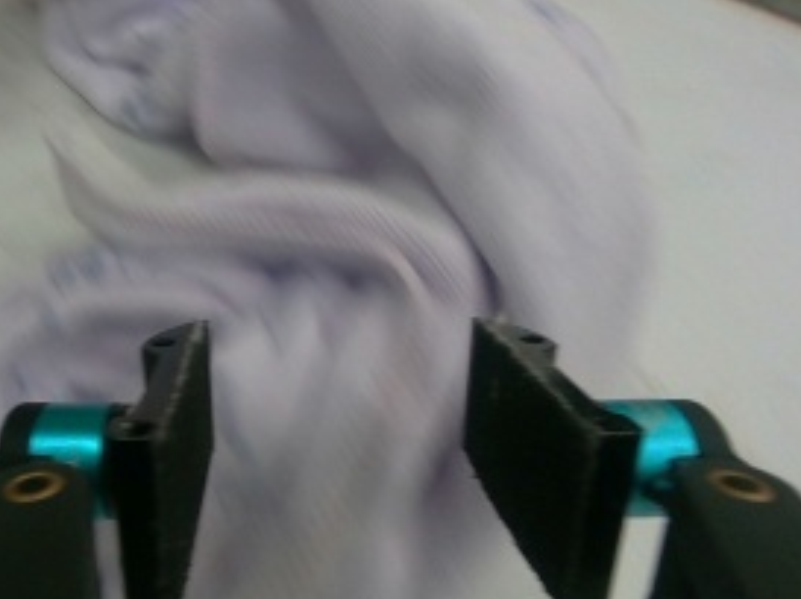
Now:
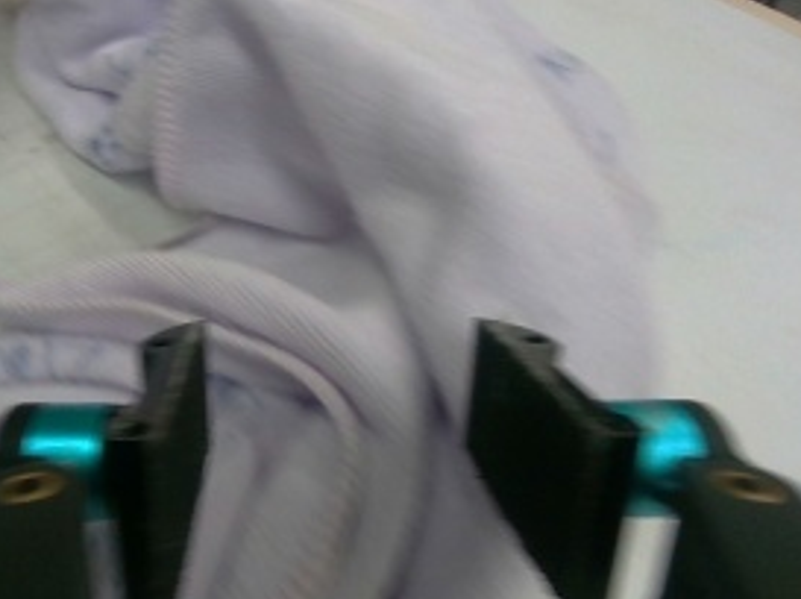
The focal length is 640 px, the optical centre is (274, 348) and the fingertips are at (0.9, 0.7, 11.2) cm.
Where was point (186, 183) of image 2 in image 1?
[223, 129]
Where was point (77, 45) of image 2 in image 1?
[106, 23]
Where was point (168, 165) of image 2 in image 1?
[209, 111]
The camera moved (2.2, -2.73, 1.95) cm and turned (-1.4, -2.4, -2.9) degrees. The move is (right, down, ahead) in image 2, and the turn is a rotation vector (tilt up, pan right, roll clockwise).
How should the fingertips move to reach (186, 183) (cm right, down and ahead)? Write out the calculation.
Same point in image 1: (223, 129)
Lens distortion: small
With the camera's turn undone = (223, 129) rotated by (1.4, 2.4, 2.9) degrees = (261, 110)
Disparity in x = 261 - 186 = 75 px
Pixels from centre = 261 - 274 = -13 px
Depth = (focal length * move right - pixels from centre * move ahead) / disparity = (640 * 2.2 - (-13) * 1.95) / 75 = (1408 - (-25.35)) / 75 = 1433.35 / 75 = 19.1 cm
Right of the camera = (x - centre x) * depth / focal length = (186 - 274) * 19.1 / 640 = -2.6 cm
Down from the camera = (y - centre y) * depth / focal length = (183 - 348) * 19.1 / 640 = -4.9 cm
From the fingertips = (right, down, depth) - fingertips = (-2.6, -4.9, 19.1) - (0.9, 0.7, 11.2) = (-3.5, -5.6, 7.9) cm
Between the fingers? no
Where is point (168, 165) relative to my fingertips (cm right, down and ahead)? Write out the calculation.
Same point in image 1: (209, 111)
Lens distortion: small
With the camera's turn undone = (209, 111) rotated by (1.4, 2.4, 2.9) degrees = (248, 91)
Disparity in x = 248 - 168 = 80 px
Pixels from centre = 248 - 274 = -26 px
Depth = (focal length * move right - pixels from centre * move ahead) / disparity = (640 * 2.2 - (-26) * 1.95) / 80 = (1408 - (-50.7)) / 80 = 1458.7 / 80 = 18.2 cm
Right of the camera = (x - centre x) * depth / focal length = (168 - 274) * 18.2 / 640 = -3.0 cm
Down from the camera = (y - centre y) * depth / focal length = (165 - 348) * 18.2 / 640 = -5.2 cm
From the fingertips = (right, down, depth) - fingertips = (-3.0, -5.2, 18.2) - (0.9, 0.7, 11.2) = (-3.9, -5.9, 7.0) cm
Between the fingers? no
